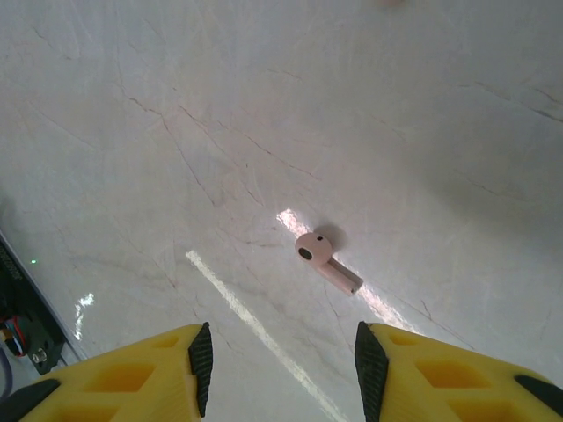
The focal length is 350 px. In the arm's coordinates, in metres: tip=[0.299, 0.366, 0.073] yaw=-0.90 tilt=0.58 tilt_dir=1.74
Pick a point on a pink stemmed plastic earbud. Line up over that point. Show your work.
Pink stemmed plastic earbud: at (313, 248)
Going straight down, the gripper lands at: (356, 269)
Error right in the picture ~ -0.015 m
Error up in the picture ~ 0.010 m
Picture right, in the arm's axes = (cos(yaw), sin(yaw)) = (cos(-0.90), sin(-0.90)) = (0.622, -0.783)
Picture up, in the arm's axes = (-sin(yaw), cos(yaw)) = (0.783, 0.622)
Move = error right * picture right + error up * picture up = -0.015 * (0.622, -0.783) + 0.010 * (0.783, 0.622) = (-0.001, 0.018) m
Goal = tip + move = (0.299, 0.366) + (-0.001, 0.018) = (0.298, 0.384) m
Distance to move = sqrt((-0.001)**2 + 0.018**2) = 0.018 m
Lined up before moving (within 0.02 m)? 0.018 < 0.02, so yes
